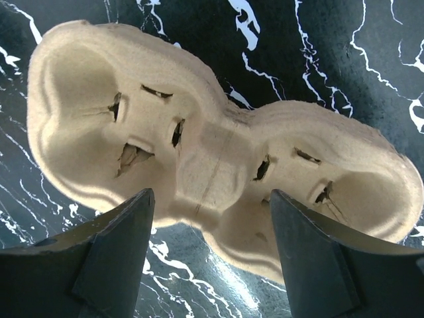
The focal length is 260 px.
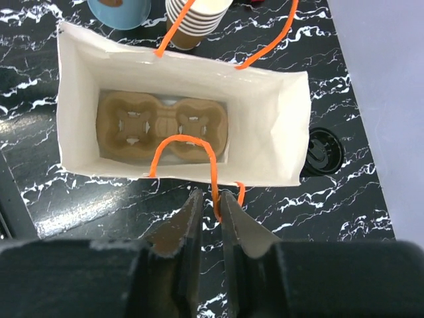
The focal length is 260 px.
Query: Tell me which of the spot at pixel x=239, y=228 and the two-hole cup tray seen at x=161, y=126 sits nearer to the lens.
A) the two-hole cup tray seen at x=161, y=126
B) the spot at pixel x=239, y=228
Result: B) the spot at pixel x=239, y=228
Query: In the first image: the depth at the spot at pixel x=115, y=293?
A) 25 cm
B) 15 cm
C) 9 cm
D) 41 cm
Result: C) 9 cm
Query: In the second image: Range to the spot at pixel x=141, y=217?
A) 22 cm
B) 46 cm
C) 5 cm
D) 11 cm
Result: B) 46 cm
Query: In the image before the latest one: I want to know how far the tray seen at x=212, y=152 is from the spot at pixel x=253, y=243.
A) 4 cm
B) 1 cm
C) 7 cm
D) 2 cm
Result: C) 7 cm
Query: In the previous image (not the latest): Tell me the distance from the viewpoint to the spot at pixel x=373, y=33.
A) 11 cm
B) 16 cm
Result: B) 16 cm
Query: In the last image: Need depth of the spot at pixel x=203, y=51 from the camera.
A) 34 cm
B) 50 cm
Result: B) 50 cm
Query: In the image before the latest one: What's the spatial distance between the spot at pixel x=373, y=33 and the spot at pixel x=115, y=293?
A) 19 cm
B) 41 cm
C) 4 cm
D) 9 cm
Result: A) 19 cm
